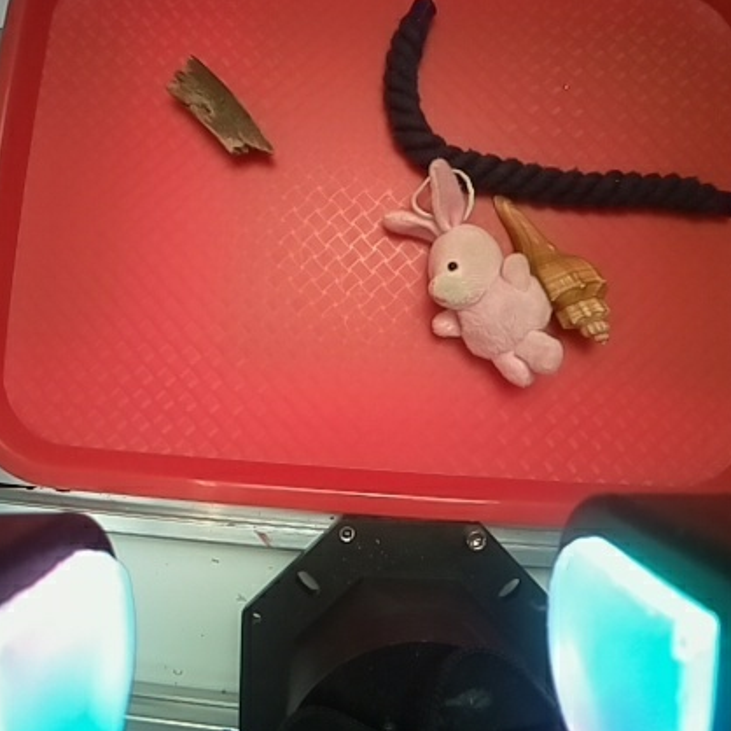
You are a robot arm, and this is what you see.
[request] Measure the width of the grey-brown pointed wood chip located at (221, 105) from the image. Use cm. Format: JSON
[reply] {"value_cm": 2.1}
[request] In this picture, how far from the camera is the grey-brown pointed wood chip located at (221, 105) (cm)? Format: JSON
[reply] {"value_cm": 27.8}
